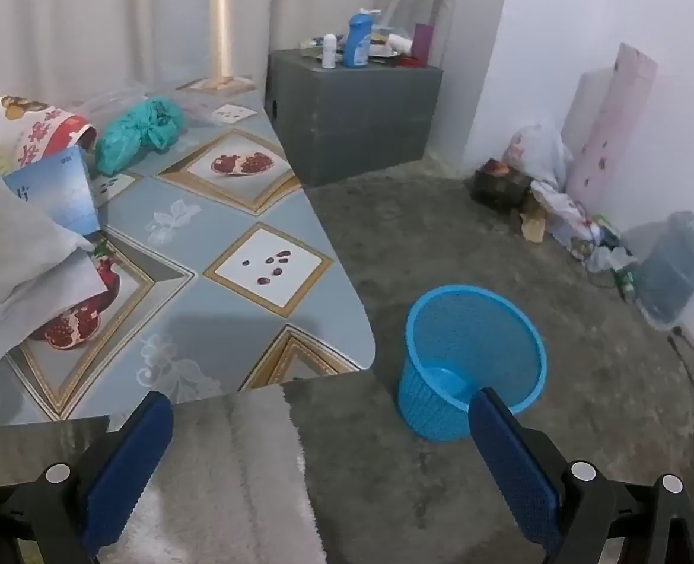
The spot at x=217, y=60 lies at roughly 38.8 inches from the camera.
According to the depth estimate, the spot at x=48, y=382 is 6.1 inches from the camera.
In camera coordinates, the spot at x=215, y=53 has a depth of 38.1 inches.
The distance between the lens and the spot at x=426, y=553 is 19.3 inches.
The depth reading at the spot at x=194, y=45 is 36.4 inches.
